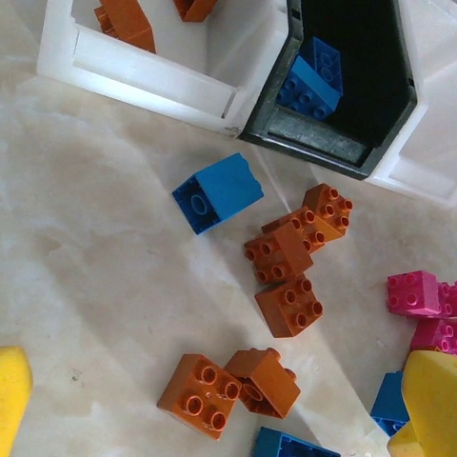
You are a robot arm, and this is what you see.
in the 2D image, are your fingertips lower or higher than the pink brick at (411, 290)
Lower
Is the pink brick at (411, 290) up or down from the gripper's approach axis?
Down
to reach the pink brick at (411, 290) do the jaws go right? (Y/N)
Y
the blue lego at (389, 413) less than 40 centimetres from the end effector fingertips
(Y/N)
Y
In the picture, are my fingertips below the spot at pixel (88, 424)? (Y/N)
N
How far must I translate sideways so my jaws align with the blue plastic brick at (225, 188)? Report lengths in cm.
Right by 0.5 centimetres
